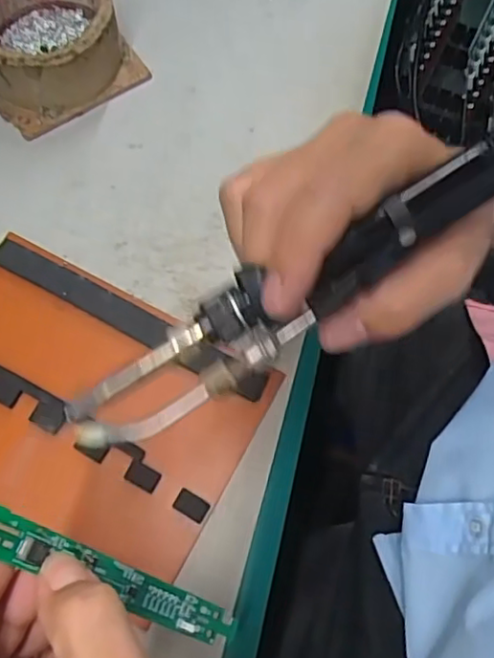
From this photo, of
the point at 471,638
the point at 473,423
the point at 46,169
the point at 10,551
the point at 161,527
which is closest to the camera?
the point at 10,551

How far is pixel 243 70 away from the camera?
38.5cm

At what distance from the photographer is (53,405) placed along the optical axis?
30.8 cm

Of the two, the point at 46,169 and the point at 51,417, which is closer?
the point at 51,417

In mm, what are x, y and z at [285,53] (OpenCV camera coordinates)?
(24, -174, 388)

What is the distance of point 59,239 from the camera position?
0.343 meters

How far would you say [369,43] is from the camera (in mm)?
392

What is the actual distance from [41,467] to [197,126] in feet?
0.693

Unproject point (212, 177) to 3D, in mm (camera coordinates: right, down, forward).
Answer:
(-20, -87, 355)

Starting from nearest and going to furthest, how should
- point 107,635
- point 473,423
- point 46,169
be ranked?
point 107,635 < point 46,169 < point 473,423

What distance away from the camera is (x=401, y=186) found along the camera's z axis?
22.7 cm

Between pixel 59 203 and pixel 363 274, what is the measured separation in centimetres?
19.9

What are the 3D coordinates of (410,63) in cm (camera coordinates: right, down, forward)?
(15.7, -25.5, 59.2)

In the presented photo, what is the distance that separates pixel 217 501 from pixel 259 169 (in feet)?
0.507

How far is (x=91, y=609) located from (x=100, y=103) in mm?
292

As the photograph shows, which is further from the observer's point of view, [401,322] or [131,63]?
[131,63]

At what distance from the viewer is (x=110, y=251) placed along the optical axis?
0.342m

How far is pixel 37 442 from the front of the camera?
0.302m

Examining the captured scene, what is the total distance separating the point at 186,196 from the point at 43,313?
0.102 m

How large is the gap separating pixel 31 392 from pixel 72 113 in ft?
0.557

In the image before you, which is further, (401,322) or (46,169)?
(46,169)

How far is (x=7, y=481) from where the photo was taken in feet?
0.973

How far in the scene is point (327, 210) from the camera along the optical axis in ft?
0.691
